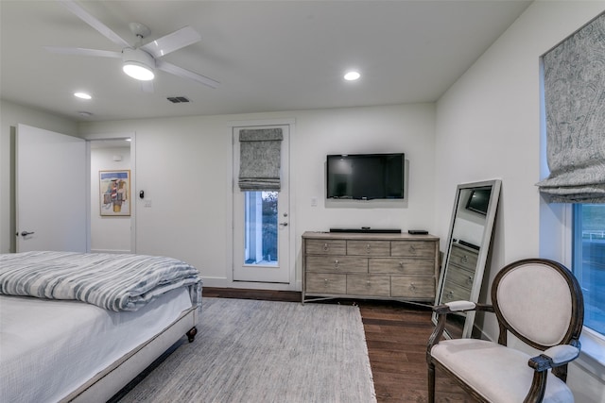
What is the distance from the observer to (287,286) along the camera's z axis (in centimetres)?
353

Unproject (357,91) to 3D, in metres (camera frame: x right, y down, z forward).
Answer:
(0.65, -1.30, 2.87)

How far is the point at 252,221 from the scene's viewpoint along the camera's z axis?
3.64 metres

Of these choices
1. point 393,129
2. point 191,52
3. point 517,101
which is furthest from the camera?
point 393,129

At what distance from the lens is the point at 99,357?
1.40 metres

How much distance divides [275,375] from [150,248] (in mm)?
2999

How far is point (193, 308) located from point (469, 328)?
7.70 ft

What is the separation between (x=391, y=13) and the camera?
5.46ft

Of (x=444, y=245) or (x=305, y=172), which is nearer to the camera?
(x=444, y=245)

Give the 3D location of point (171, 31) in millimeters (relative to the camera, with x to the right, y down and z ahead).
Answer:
(-984, -1279, 1843)

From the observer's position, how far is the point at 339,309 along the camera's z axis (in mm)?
2920

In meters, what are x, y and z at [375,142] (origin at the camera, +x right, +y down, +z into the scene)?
(1.00, -0.81, 3.34)

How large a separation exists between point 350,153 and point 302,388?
2.68m

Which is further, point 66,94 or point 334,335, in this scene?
point 66,94

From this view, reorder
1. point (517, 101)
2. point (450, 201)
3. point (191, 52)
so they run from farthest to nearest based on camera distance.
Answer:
point (450, 201) > point (191, 52) > point (517, 101)

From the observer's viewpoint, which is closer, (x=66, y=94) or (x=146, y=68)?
(x=146, y=68)

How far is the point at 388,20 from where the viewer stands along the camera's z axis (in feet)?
5.67

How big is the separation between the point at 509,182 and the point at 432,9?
4.35 ft

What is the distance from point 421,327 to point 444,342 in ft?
3.87

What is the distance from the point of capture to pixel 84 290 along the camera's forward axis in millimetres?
1498

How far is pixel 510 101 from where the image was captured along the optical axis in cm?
178

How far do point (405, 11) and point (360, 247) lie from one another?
2.24 metres

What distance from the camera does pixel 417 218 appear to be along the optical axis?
327 cm
